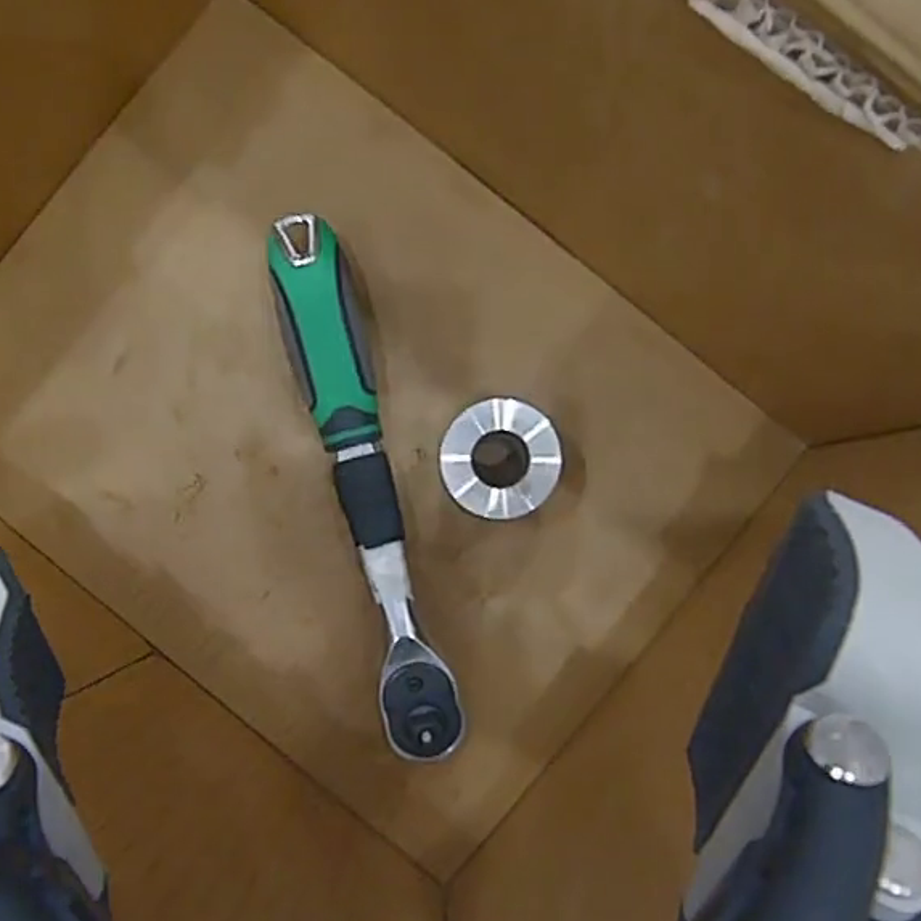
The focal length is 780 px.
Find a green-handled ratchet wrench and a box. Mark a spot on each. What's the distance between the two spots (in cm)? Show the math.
Green-handled ratchet wrench: pixel (304, 262), depth ≈ 27.6 cm
Box: pixel (812, 121), depth ≈ 15.5 cm
Gap in the image plane ≈ 12.4 cm
Depth gap = 27.6 − 15.5 = 12.1 cm
Total distance = √(gap in the image plane² + depth gap²) = √(12.4² + 12.1²) = 17.3 cm
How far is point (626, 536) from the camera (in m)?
0.302
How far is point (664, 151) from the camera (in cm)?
20.0
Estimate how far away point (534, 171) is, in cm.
26.0
